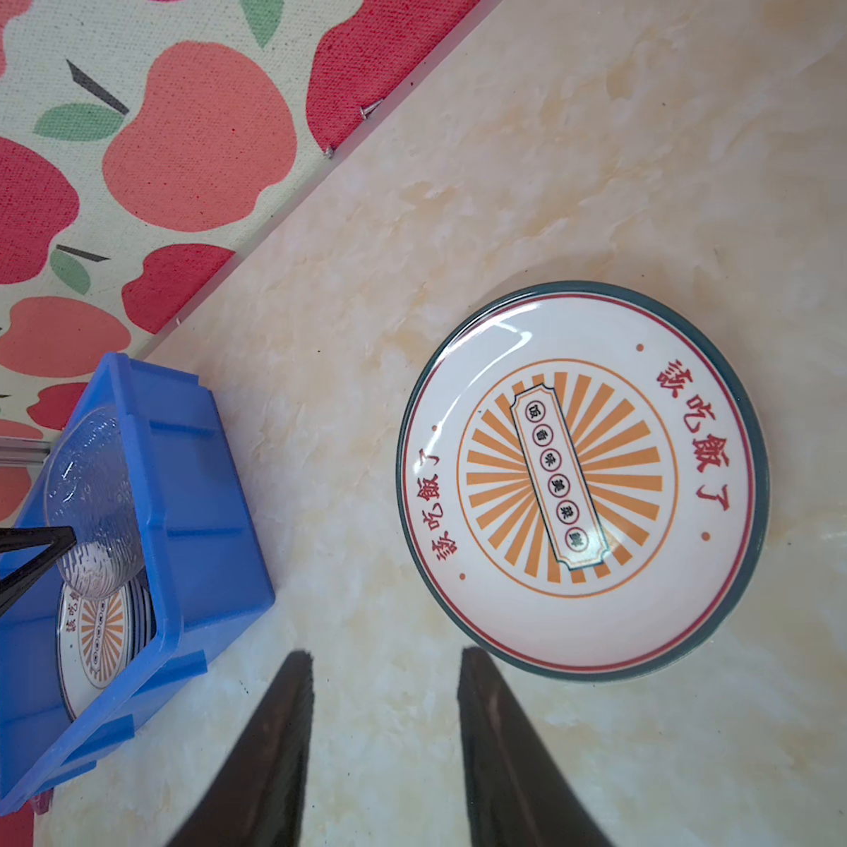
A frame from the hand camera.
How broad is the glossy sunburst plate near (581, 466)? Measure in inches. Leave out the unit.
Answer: 7.0
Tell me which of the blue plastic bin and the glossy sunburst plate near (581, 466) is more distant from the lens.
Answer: blue plastic bin
